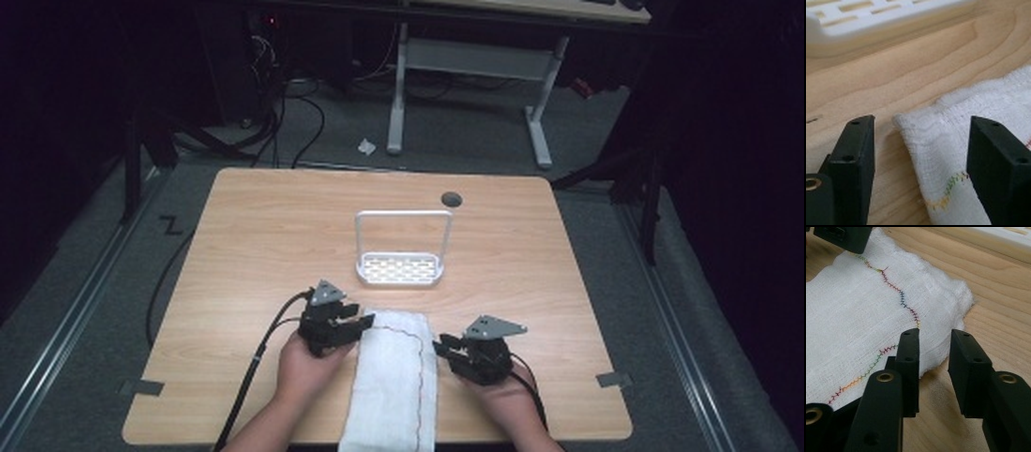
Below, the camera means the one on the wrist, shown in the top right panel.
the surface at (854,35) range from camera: 5.6 in
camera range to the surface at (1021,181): 2.7 in
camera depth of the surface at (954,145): 4.6 in
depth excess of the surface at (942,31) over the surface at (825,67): 1.9 in
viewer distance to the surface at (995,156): 3.0 in
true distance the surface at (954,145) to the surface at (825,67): 3.0 in
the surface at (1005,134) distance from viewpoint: 3.3 in
